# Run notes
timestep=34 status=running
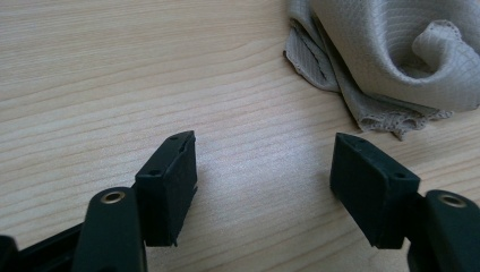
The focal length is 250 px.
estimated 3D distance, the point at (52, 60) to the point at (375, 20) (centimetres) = 17.0
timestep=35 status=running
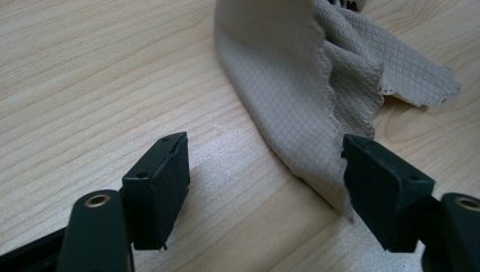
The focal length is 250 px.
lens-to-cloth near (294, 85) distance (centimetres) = 10.2
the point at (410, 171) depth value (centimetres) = 6.5
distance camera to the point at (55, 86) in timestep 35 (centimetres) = 13.1
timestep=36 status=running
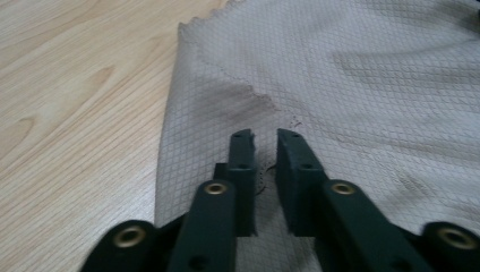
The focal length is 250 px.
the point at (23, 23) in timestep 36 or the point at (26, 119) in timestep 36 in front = point at (26, 119) in timestep 36
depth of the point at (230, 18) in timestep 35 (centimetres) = 12.1
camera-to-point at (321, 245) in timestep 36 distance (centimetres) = 7.1
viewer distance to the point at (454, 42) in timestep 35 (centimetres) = 15.6
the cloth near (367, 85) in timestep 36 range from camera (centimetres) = 12.7
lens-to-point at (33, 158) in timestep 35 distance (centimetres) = 10.9
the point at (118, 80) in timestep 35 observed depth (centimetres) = 13.4
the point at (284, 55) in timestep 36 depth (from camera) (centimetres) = 13.9
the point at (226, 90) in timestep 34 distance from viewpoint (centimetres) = 13.3
